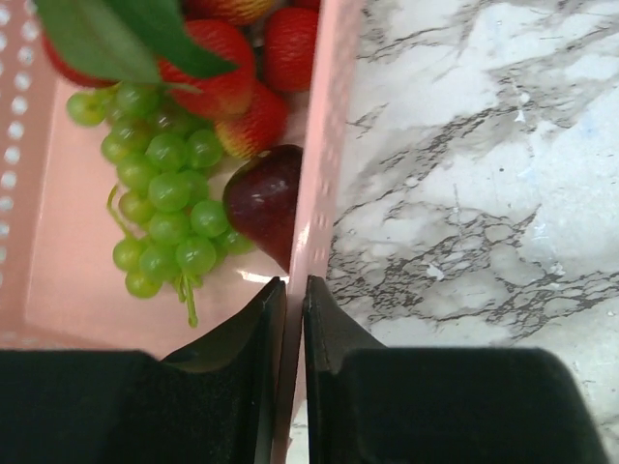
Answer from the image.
How far is the basket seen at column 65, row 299 from the end effector fingertips? No need to be exact. Reply in plain English.
Answer:
The fingertips are 7 inches from the basket.
Tell me how far into the scene the food seen at column 261, row 193 sits, measured from the camera. No need to be exact. Reply in plain English.
Answer:
Around 6 inches.
